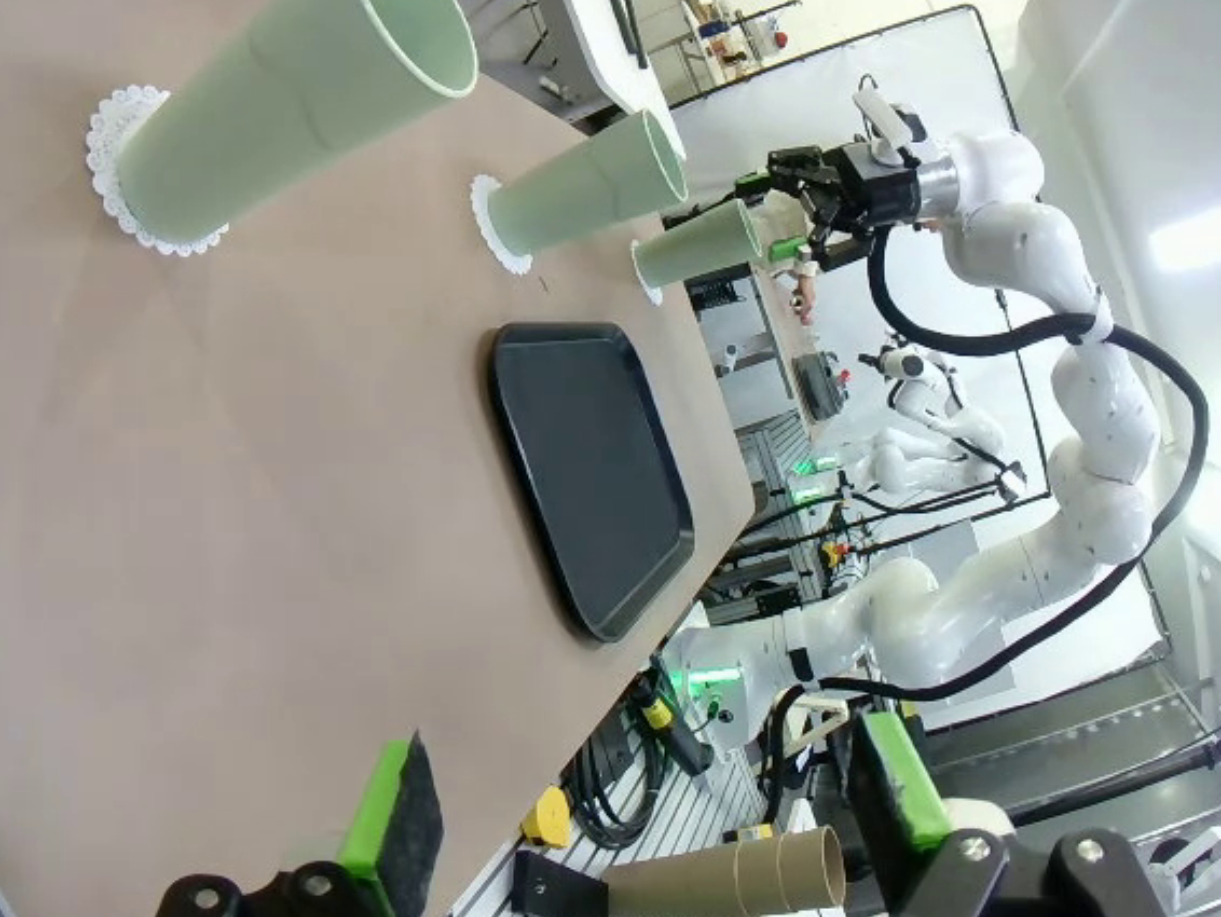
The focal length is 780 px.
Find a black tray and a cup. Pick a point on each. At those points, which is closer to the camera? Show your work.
Black tray: pixel (570, 389), depth ≈ 74.1 cm
Cup: pixel (359, 48), depth ≈ 22.6 cm
Compare the depths: 22.6 < 74.1
Closer to the camera: cup
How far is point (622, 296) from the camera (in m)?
0.99
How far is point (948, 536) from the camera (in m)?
2.75
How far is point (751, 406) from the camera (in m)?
2.64
